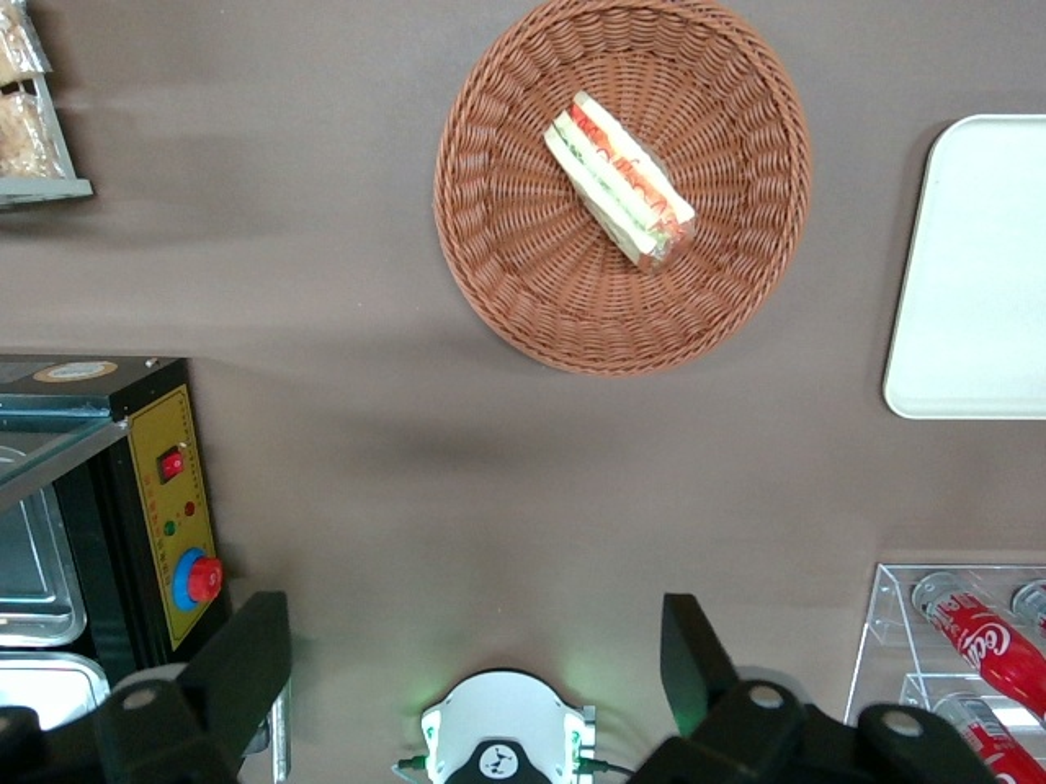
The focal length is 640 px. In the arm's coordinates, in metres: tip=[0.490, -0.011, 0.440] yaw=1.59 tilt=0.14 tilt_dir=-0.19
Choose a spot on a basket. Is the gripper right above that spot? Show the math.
Basket: pixel (491, 245)
Spot straight below the gripper: (523, 323)
Offset right in the picture ~ -0.028 m
Offset up in the picture ~ 0.065 m
Picture right, in the arm's axes = (cos(yaw), sin(yaw)) = (cos(1.59), sin(1.59)) = (-0.019, 1.000)
Picture up, in the arm's axes = (-sin(yaw), cos(yaw)) = (-1.000, -0.019)
Move = offset right * picture right + offset up * picture up = -0.028 * (-0.019, 1.000) + 0.065 * (-1.000, -0.019) = (-0.064, -0.029) m
New position = tip + move = (0.490, -0.011) + (-0.064, -0.029) = (0.426, -0.040) m
Distance to move = sqrt((-0.064)**2 + (-0.029)**2) = 0.070 m
Lined up (within 0.02 m)? 0.070 >= 0.02, so no
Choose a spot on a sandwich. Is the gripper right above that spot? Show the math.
Sandwich: pixel (616, 177)
Spot straight below the gripper: (523, 323)
Offset right in the picture ~ 0.070 m
Offset up in the picture ~ 0.117 m
Picture right, in the arm's axes = (cos(yaw), sin(yaw)) = (cos(1.59), sin(1.59)) = (-0.019, 1.000)
Picture up, in the arm's axes = (-sin(yaw), cos(yaw)) = (-1.000, -0.019)
Move = offset right * picture right + offset up * picture up = 0.070 * (-0.019, 1.000) + 0.117 * (-1.000, -0.019) = (-0.118, 0.068) m
New position = tip + move = (0.490, -0.011) + (-0.118, 0.068) = (0.372, 0.057) m
Distance to move = sqrt((-0.118)**2 + 0.068**2) = 0.136 m
Lined up (within 0.02 m)? 0.136 >= 0.02, so no
